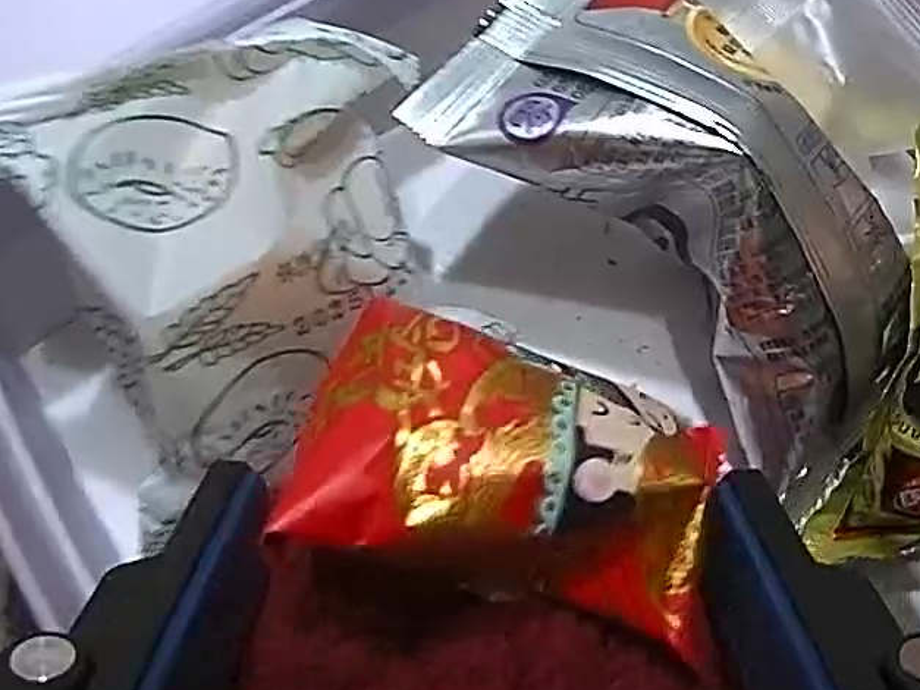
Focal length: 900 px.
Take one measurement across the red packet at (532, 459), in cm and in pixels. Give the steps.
True size ≈ 3.1 cm
Endpoints: (492, 587), (562, 368)
Size in pixels = sqrt((562 - 492)^2 + (587 - 368)^2) = 230 px
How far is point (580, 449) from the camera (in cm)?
10.9
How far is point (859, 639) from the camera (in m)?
0.077
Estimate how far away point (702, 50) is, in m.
0.161
